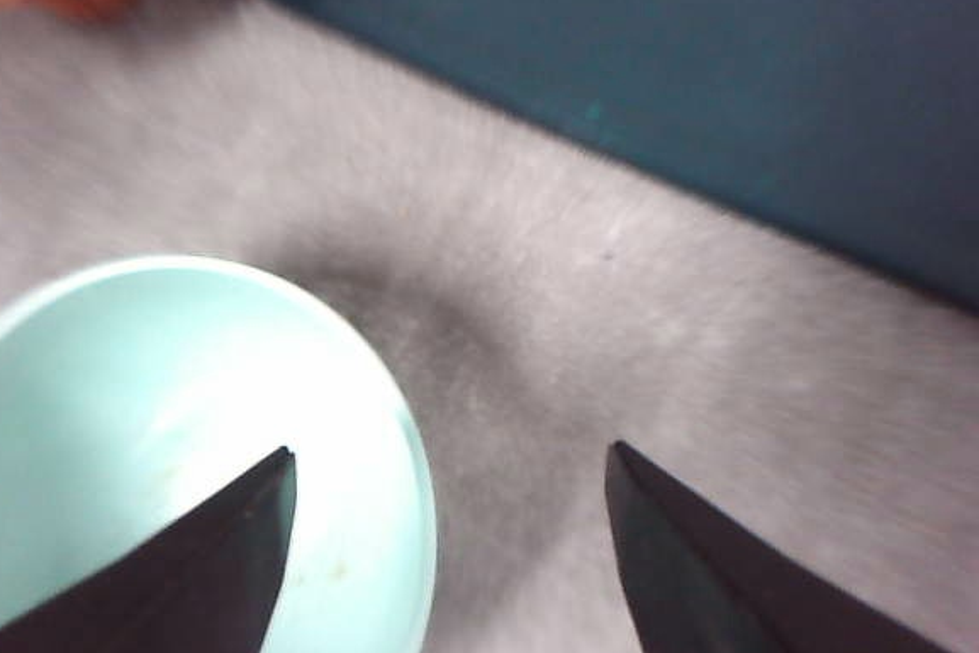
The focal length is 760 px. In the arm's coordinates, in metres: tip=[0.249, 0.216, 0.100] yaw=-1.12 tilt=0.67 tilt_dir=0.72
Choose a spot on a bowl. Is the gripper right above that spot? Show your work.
Bowl: pixel (139, 380)
Going straight down, the gripper lands at: (515, 482)
Offset right in the image ≈ -0.095 m
Offset up in the image ≈ 0.025 m
Image right, in the arm's axes = (cos(yaw), sin(yaw)) = (cos(-1.12), sin(-1.12)) = (0.436, -0.900)
Image up, in the arm's axes = (-sin(yaw), cos(yaw)) = (0.900, 0.436)
Move = offset right · image right + offset up · image up = -0.095 · (0.436, -0.900) + 0.025 · (0.900, 0.436) = (-0.019, 0.096) m
Goal = tip + move = (0.249, 0.216) + (-0.019, 0.096) = (0.230, 0.312) m
Distance to move = √((-0.019)² + 0.096²) = 0.098 m
Lined up (within 0.02 m)? 0.098 ≥ 0.02, so no
